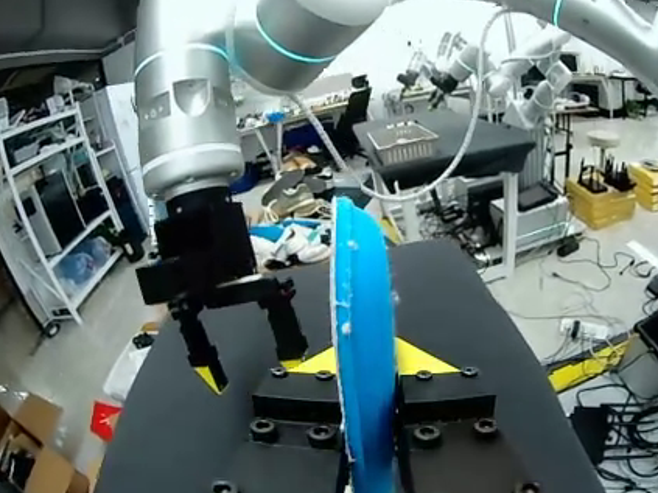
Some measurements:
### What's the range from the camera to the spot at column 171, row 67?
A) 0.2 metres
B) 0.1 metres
A) 0.2 metres

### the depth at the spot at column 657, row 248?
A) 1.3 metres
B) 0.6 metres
A) 1.3 metres

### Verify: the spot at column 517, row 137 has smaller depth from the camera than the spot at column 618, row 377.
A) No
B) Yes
A) No

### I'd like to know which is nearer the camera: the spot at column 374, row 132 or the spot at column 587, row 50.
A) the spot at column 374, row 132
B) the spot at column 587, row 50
A) the spot at column 374, row 132

